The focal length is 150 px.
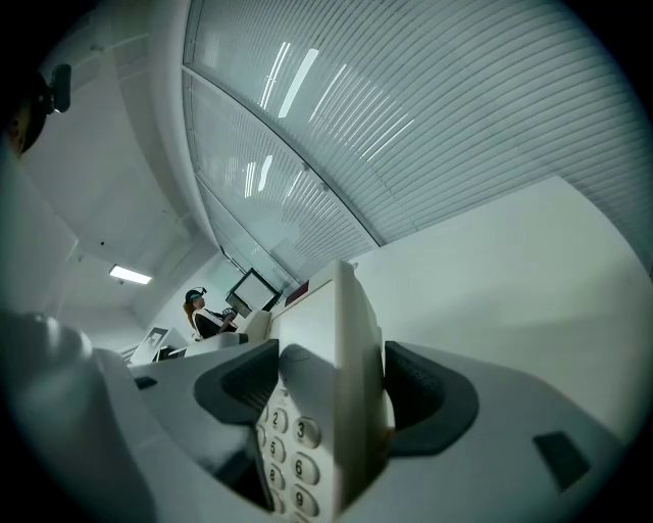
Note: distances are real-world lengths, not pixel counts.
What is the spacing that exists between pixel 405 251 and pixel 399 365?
419mm

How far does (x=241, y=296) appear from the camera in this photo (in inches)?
66.05

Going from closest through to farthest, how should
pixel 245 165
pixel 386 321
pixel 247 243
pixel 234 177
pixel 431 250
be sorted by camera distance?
pixel 386 321 < pixel 431 250 < pixel 245 165 < pixel 234 177 < pixel 247 243

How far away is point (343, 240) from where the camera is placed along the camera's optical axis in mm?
720

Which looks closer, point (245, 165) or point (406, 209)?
point (406, 209)

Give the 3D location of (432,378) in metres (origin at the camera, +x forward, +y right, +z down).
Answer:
(0.052, 0.047, 0.052)

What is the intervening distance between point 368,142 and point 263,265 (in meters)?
1.823

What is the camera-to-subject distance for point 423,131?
10.83 inches

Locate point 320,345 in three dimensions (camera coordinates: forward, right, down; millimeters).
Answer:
(84, -4, 49)

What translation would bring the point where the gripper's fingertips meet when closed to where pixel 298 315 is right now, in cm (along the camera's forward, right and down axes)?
(0.6, -1.6, -1.3)

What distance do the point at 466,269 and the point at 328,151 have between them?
1.731ft

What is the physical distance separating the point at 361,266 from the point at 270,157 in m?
0.625

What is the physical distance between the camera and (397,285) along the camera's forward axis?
353mm

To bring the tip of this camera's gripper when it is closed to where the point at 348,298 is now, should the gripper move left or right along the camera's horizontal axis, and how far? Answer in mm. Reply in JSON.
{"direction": "right", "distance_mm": 19}

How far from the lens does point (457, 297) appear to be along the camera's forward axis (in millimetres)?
207

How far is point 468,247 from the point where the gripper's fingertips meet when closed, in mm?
346

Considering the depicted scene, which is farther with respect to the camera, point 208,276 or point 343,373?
point 208,276

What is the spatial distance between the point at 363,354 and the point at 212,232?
11.521 ft

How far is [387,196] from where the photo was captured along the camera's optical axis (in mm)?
467

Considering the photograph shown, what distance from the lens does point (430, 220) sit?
42.9cm

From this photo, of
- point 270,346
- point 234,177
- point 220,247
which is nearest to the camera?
point 270,346

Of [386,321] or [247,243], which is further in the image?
[247,243]

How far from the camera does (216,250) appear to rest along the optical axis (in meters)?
3.672

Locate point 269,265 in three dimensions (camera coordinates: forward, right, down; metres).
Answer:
(1.704, -0.673, 0.027)

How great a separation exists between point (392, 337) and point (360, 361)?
0.712 ft

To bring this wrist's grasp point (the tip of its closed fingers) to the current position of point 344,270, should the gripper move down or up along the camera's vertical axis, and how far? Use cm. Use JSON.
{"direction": "up", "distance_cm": 4.8}

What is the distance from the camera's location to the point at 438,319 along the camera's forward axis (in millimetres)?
208
